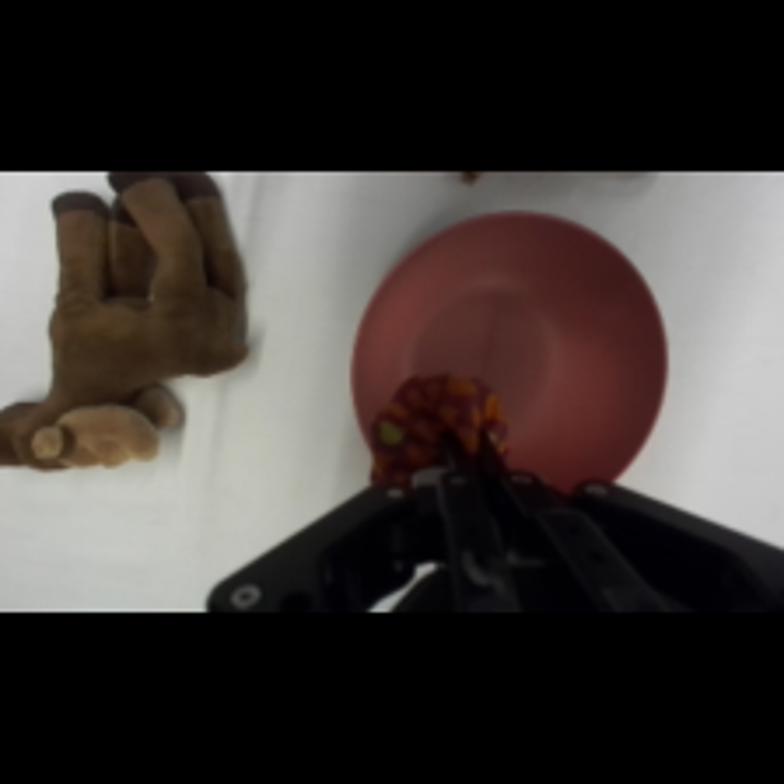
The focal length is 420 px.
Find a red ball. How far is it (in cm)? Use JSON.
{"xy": [439, 421], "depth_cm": 15.3}
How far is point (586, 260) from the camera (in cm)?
23.7
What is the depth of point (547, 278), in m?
0.262
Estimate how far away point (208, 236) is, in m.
0.255
